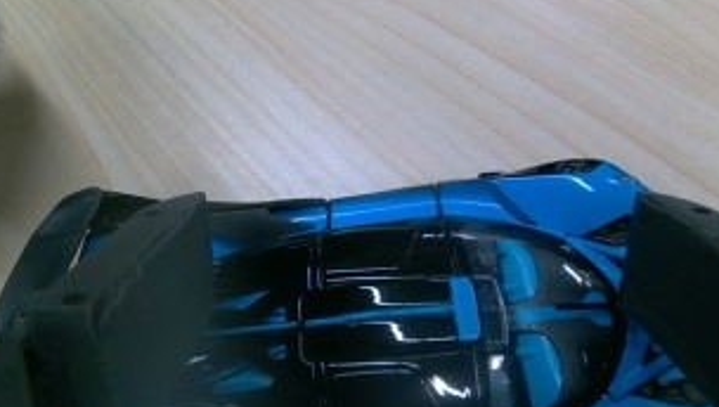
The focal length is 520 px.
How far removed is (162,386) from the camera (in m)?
0.071

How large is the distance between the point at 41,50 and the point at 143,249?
147 mm

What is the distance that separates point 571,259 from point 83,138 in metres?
0.143

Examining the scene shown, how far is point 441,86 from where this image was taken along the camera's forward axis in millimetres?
155

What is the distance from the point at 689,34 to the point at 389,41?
3.66 inches

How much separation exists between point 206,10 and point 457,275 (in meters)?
0.136

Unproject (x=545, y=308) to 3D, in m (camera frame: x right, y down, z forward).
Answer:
(0.036, 0.020, 0.099)

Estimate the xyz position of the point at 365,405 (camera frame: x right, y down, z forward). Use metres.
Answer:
(0.001, 0.034, 0.088)

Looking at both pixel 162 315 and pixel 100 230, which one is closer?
pixel 162 315

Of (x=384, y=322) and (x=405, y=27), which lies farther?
(x=405, y=27)

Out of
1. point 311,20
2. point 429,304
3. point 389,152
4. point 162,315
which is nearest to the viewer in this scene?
point 162,315

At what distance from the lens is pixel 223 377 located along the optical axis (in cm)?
8.9

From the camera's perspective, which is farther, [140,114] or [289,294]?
[140,114]

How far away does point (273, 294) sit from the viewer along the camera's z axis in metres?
0.098

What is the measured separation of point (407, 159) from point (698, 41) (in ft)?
0.321

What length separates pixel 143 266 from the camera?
67 mm

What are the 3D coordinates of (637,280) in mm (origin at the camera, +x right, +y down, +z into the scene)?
(47, 13, 86)

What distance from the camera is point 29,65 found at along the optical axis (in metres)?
0.175

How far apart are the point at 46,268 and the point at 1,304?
14mm

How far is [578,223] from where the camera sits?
0.107m

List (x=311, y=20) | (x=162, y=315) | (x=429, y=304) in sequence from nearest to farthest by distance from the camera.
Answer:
1. (x=162, y=315)
2. (x=429, y=304)
3. (x=311, y=20)

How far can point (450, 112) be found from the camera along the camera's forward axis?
15.1cm

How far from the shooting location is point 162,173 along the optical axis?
0.495 ft
